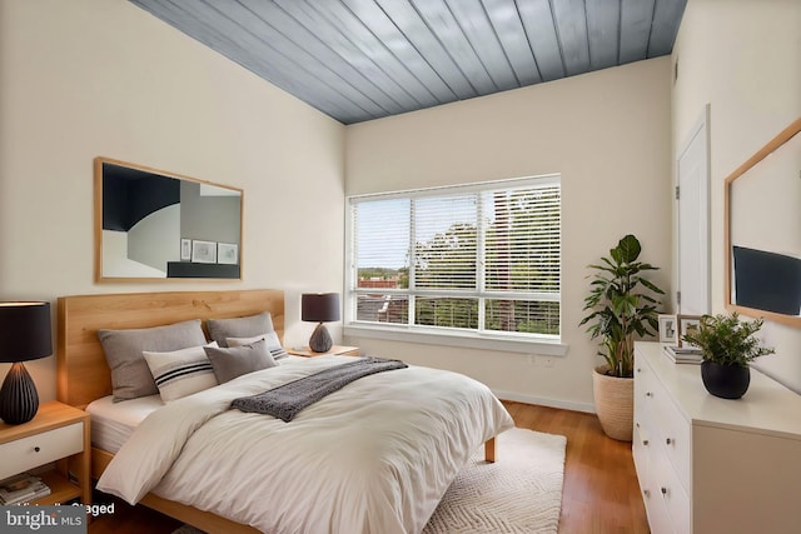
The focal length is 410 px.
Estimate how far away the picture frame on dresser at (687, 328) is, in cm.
210.9
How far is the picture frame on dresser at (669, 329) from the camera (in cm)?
241.6
